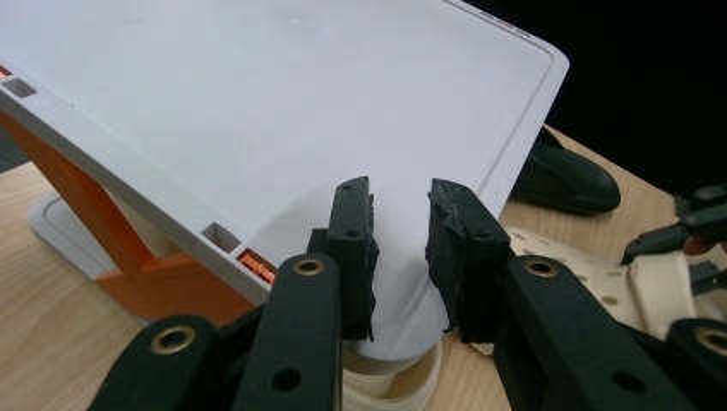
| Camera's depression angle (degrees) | 49 |
